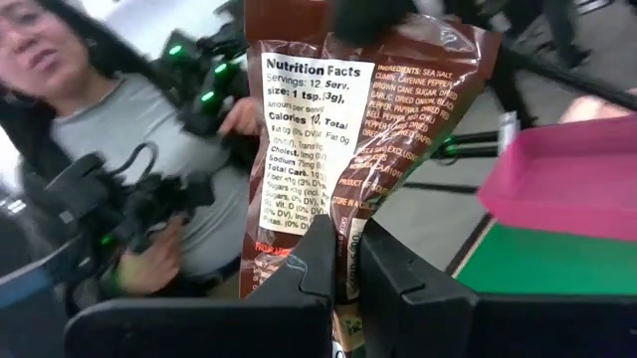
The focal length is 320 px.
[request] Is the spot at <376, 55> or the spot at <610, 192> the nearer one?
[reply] The spot at <376, 55>.
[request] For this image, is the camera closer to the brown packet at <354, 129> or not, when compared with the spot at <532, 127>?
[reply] Yes.
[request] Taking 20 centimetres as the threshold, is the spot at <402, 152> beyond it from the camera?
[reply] No.
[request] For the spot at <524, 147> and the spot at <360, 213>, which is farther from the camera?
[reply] The spot at <524, 147>.
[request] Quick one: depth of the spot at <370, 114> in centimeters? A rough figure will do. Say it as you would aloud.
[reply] Ten centimetres.
